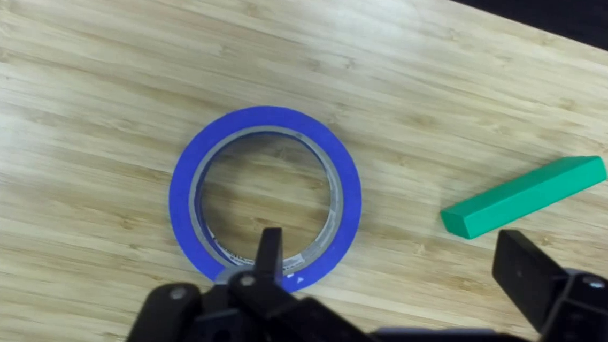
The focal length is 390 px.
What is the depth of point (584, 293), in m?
0.109
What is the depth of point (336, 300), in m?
0.242
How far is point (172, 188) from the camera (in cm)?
20.3
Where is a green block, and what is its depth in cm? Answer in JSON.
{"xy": [524, 197], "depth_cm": 22.1}
